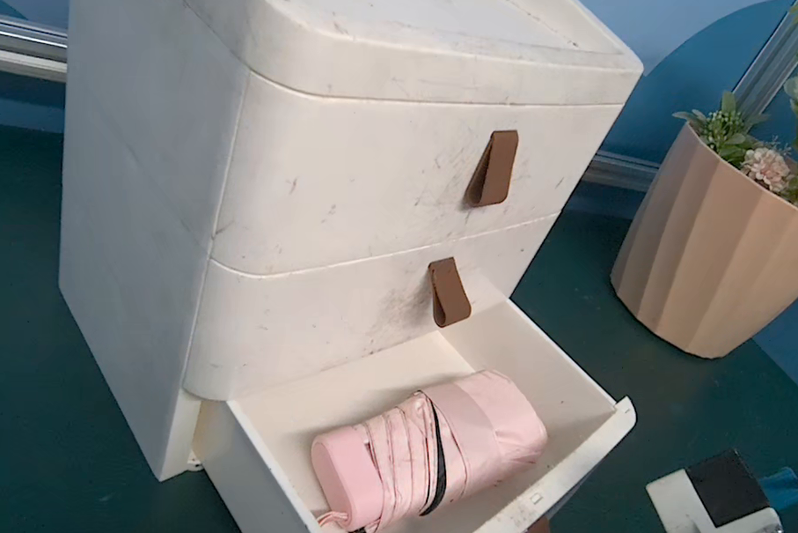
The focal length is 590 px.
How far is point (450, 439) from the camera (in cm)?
33.4
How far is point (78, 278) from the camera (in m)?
0.35
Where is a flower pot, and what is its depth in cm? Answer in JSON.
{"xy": [709, 262], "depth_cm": 55.5}
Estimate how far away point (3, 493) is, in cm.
28.2
